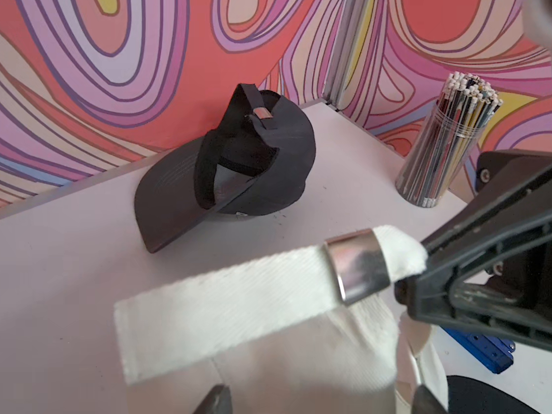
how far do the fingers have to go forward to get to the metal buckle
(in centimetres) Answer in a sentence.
The approach depth from the fingertips to the metal buckle is about 1.9 centimeters.
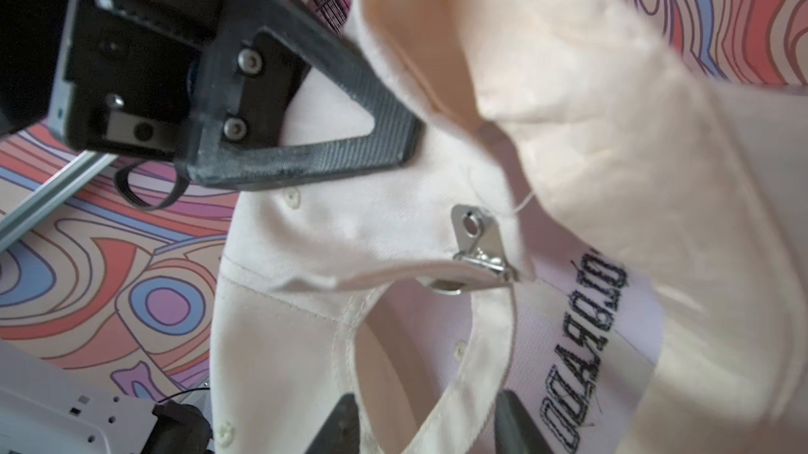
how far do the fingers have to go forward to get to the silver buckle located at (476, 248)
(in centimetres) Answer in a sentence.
The approach depth from the fingertips to the silver buckle located at (476, 248) is about 2.5 centimeters.
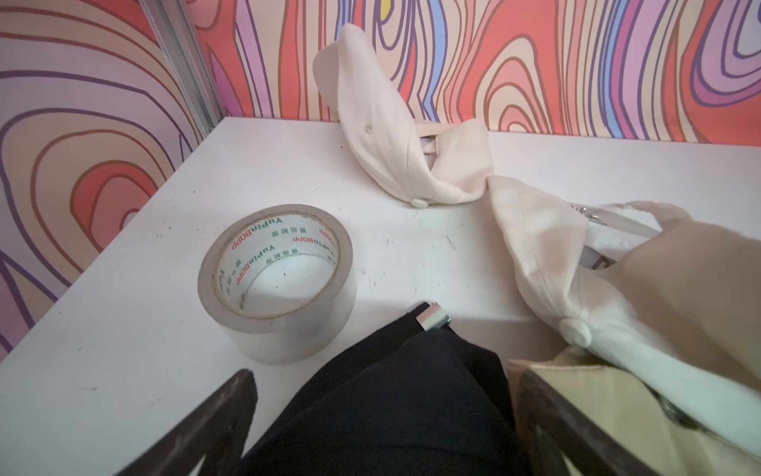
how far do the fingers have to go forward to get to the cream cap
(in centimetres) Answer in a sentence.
The approach depth from the fingertips to the cream cap is about 15.6 centimeters.
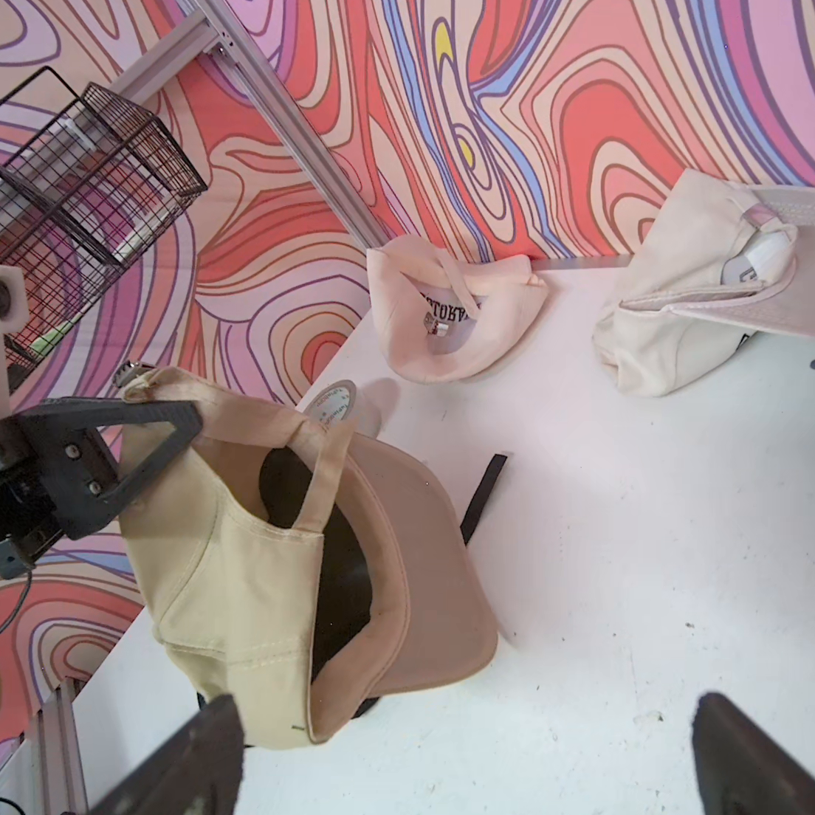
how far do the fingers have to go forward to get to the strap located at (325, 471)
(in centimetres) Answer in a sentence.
The approach depth from the fingertips to the strap located at (325, 471) is about 16.8 centimeters.
